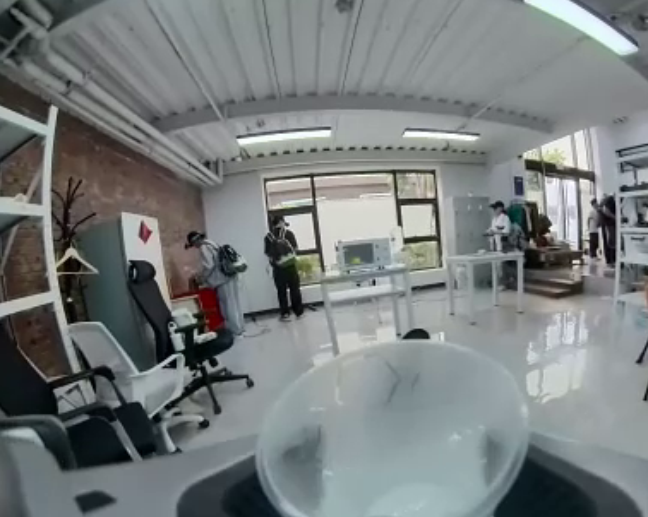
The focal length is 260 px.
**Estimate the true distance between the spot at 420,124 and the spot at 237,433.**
Approximately 4.43 m

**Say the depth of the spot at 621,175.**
Approximately 1.82 m

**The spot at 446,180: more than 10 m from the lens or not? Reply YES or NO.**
NO

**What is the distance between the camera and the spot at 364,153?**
Approximately 4.83 m

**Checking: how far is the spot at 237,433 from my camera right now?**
Approximately 1.38 m

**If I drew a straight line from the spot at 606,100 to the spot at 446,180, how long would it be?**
Approximately 3.22 m

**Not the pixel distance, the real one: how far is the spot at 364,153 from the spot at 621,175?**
Approximately 4.16 m

